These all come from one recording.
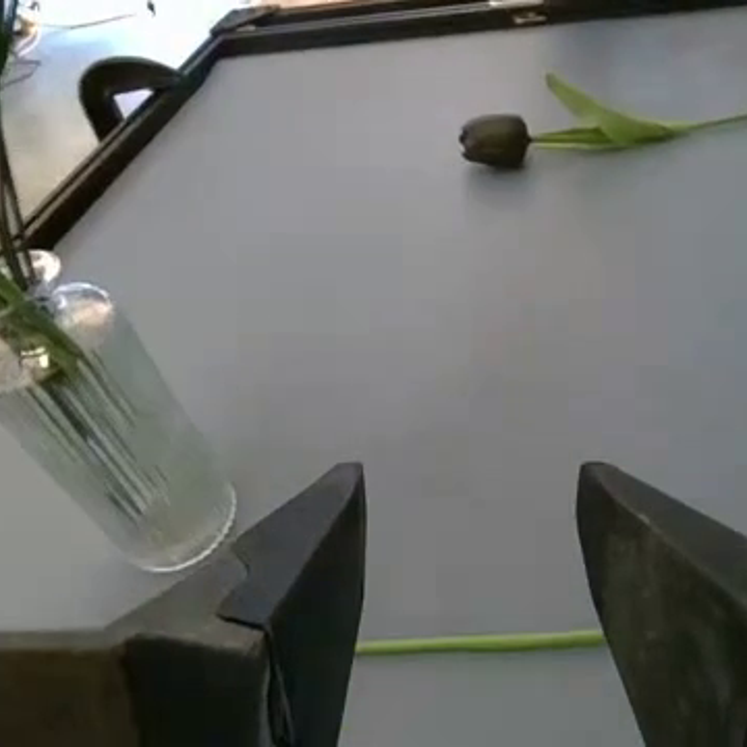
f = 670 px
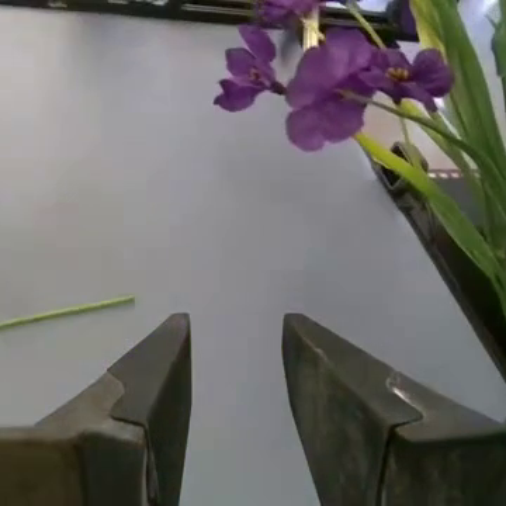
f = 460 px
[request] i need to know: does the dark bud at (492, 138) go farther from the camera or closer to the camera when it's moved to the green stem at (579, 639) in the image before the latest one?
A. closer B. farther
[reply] A.
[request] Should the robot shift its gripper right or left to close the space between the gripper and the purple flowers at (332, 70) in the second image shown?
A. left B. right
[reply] B.
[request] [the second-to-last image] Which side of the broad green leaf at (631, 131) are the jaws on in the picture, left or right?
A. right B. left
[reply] B.
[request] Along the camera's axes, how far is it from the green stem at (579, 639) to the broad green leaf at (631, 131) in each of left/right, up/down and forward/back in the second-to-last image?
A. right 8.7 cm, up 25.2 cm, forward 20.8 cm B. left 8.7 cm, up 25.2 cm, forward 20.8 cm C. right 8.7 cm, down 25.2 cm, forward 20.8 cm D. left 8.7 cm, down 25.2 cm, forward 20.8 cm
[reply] A.
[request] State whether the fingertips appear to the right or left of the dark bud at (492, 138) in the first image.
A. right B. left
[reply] B.
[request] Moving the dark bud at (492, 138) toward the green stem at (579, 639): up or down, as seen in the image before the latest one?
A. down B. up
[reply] A.
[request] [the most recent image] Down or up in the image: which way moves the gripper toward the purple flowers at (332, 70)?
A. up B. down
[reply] A.
